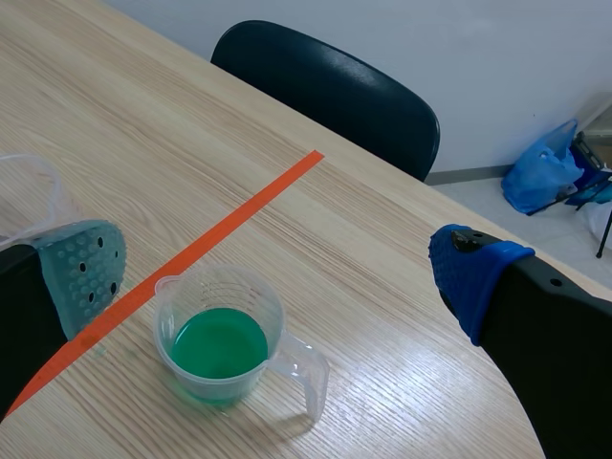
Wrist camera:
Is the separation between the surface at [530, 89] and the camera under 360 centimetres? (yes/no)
Yes

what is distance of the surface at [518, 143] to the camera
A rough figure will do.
I'd estimate 173 centimetres.

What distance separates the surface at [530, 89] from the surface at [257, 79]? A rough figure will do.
Looks like 129 centimetres.

